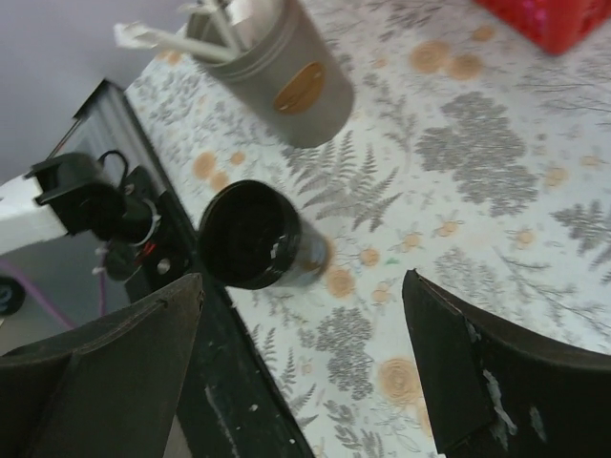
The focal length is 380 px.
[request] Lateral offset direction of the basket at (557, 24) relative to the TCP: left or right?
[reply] Right
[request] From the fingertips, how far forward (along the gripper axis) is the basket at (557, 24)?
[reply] Approximately 9.5 inches
